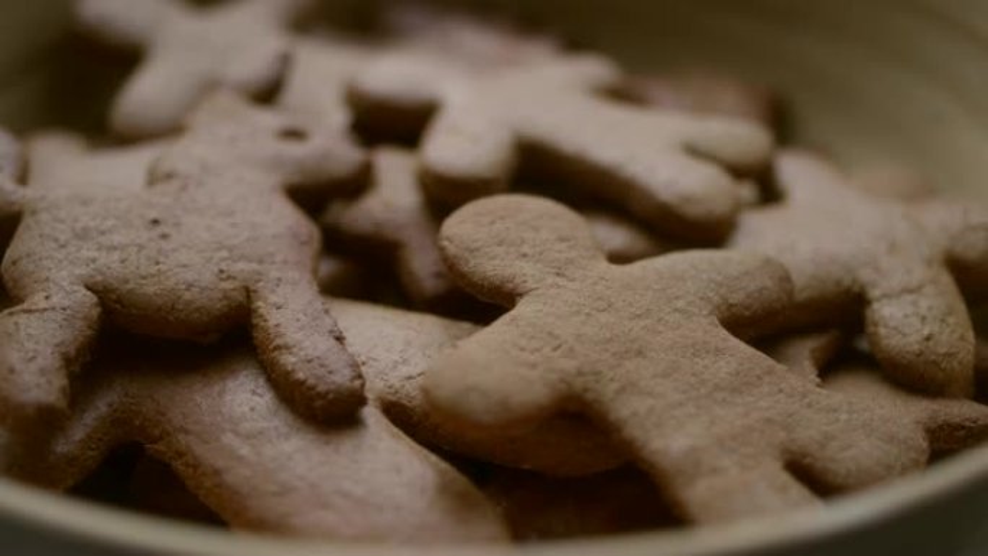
### which of the point at (143, 318) and the point at (454, 104) does the camera see from farther away
Format: JSON
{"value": "point at (454, 104)"}

### distance from camera to the brown baked cookie at (653, 364) (mm)? Format: JSON
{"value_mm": 269}

### Guess how far the point at (97, 426) is from the lens. (Unit: mm) Format: JSON
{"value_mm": 276}

### What depth does the camera see the point at (344, 415) at (mm)? Format: JSON
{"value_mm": 271}

### Report the point-to-point distance between the point at (143, 318) and the brown baked cookie at (653, 364). (Unit: mm) Format: JSON
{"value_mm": 76}

### What distance separates the point at (344, 415) from the point at (97, 426) (mm)? Format: JSON
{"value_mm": 38}

